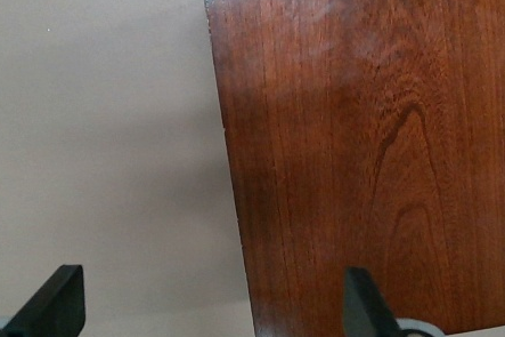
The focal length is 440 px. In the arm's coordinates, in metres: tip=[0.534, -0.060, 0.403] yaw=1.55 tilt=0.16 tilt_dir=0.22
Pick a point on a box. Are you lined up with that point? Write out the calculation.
Box: pixel (376, 138)
Where the gripper would land: (220, 128)
Offset right in the picture ≈ 0.129 m
Offset up in the picture ≈ -0.012 m
Picture right, in the arm's axes = (cos(yaw), sin(yaw)) = (cos(1.55), sin(1.55)) = (0.021, 1.000)
Picture up, in the arm's axes = (-sin(yaw), cos(yaw)) = (-1.000, 0.021)
Move = offset right × picture right + offset up × picture up = 0.129 × (0.021, 1.000) + (-0.012) × (-1.000, 0.021) = (0.015, 0.129) m
Goal = tip + move = (0.534, -0.060) + (0.015, 0.129) = (0.549, 0.069) m
Distance to move = √(0.015² + 0.129²) = 0.130 m
Lined up (within 0.02 m)? 0.130 ≥ 0.02, so no
